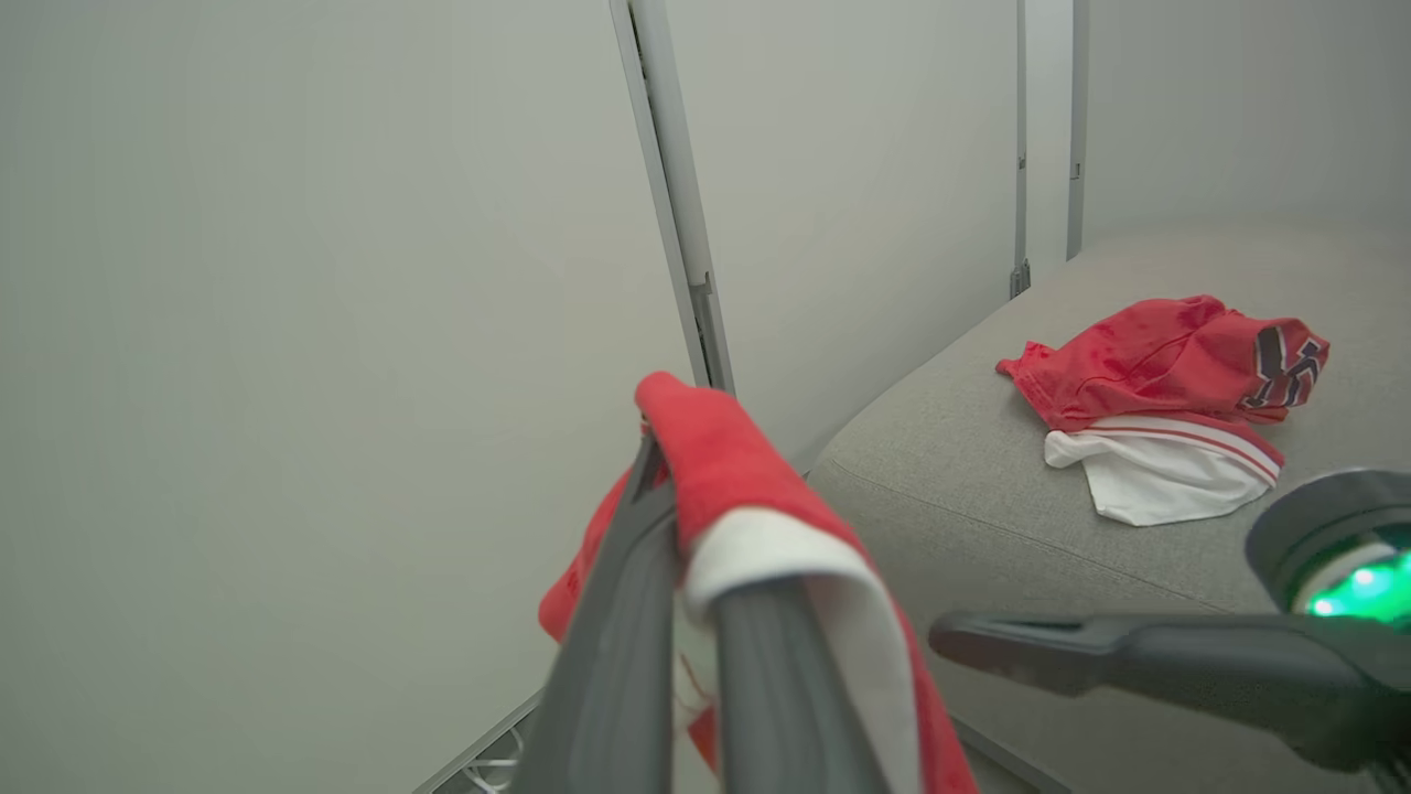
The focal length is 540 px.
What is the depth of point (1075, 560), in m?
0.39
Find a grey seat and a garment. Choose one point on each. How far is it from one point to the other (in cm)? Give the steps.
Grey seat: pixel (987, 536), depth ≈ 43.6 cm
Garment: pixel (1149, 393), depth ≈ 40.5 cm
Offset across the image ≈ 16.2 cm
Depth offset = 43.6 − 40.5 = 3.1 cm
Distance = √(offset across the image² + depth offset²) = √(16.2² + 3.1²) = 16.5 cm
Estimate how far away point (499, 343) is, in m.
0.58
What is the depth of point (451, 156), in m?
0.52
